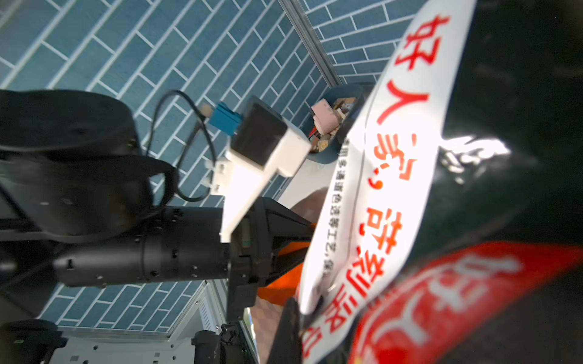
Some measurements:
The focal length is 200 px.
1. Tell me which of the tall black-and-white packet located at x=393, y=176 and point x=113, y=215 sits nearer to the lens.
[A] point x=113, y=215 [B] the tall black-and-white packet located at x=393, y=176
B
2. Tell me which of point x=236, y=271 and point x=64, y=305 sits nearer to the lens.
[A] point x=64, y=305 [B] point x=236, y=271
B
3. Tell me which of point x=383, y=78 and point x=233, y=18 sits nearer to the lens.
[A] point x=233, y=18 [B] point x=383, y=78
B
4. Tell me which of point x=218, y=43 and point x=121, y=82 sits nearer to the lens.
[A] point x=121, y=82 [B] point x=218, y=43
A
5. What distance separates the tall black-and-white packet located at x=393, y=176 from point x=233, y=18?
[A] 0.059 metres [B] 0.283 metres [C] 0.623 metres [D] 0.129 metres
C
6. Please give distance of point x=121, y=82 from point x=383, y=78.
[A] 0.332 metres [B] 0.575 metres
B
